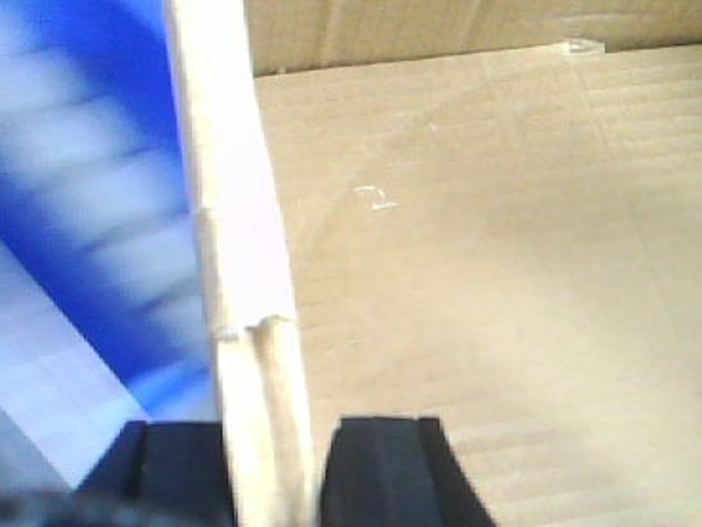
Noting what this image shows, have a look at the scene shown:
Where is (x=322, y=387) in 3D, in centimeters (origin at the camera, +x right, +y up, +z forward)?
(-0.9, -4.0, 30.4)

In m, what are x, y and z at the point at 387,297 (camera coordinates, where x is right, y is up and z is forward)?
(0.012, -0.012, 0.320)

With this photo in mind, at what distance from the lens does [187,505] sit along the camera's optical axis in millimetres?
96

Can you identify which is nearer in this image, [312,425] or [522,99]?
[312,425]

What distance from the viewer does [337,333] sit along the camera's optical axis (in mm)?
311

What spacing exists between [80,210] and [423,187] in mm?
145

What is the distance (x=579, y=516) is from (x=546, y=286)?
0.076 meters

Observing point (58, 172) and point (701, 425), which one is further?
point (58, 172)

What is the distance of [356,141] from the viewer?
13.60 inches

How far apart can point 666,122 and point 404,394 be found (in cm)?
15.6

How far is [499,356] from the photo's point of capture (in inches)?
12.60

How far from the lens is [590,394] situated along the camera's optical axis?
32.2cm

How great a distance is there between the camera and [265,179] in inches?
4.63

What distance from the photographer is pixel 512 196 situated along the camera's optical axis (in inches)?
13.66

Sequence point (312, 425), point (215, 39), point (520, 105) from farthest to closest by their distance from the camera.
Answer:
point (520, 105) > point (312, 425) > point (215, 39)

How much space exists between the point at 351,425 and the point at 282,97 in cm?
25.3

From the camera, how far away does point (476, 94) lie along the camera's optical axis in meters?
0.358

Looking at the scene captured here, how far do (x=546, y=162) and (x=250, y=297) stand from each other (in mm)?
261

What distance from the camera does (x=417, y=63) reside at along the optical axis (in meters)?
0.357

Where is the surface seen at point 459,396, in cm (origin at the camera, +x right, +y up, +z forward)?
(3.4, -4.3, 31.0)

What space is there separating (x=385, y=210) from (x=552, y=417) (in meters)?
0.088

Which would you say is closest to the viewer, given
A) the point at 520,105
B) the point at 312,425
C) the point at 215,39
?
the point at 215,39
